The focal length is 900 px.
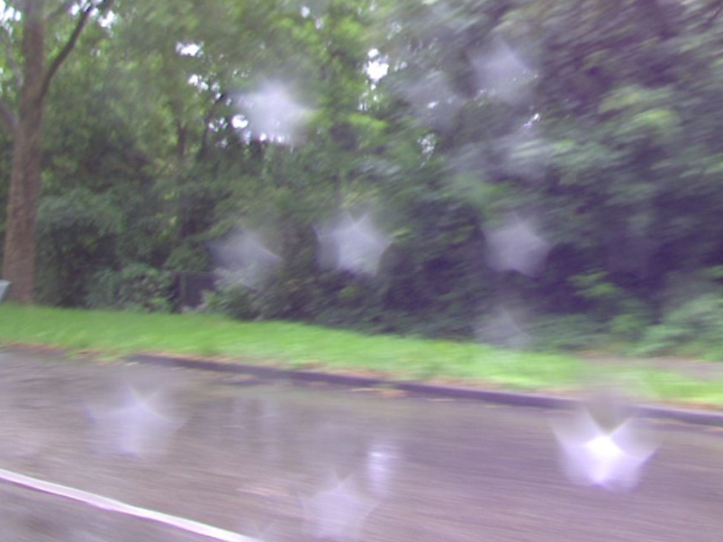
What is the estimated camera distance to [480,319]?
16183 millimetres

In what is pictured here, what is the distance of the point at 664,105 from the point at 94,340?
849 cm

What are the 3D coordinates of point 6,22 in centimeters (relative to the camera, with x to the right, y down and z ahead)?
(-995, -694, 2749)

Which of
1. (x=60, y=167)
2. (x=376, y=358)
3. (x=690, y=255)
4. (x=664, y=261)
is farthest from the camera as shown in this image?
(x=60, y=167)

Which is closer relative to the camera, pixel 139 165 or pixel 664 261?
pixel 664 261

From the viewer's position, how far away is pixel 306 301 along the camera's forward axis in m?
23.0

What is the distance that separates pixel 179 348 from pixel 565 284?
24.5 ft

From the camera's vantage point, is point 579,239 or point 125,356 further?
point 579,239

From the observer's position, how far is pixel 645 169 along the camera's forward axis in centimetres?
1263

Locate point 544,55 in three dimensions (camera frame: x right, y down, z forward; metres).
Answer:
(2.93, -3.37, 14.03)

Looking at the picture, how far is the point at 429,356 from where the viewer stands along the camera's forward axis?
31.2ft

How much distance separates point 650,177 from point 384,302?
784 cm

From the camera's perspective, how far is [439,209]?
51.4 ft

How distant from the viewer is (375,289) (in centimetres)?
1997

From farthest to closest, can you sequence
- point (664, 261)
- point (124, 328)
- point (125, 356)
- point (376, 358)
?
1. point (664, 261)
2. point (124, 328)
3. point (125, 356)
4. point (376, 358)

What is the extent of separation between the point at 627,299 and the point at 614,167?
2260mm

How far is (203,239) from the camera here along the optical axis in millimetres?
31397

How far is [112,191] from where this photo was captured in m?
33.3

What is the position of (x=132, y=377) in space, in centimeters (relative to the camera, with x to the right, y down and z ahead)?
(-283, 130, 1217)

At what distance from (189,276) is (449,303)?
40.8 feet

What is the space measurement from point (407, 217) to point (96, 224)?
17.3m

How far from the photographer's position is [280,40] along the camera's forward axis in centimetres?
1637

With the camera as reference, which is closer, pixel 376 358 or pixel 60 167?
pixel 376 358
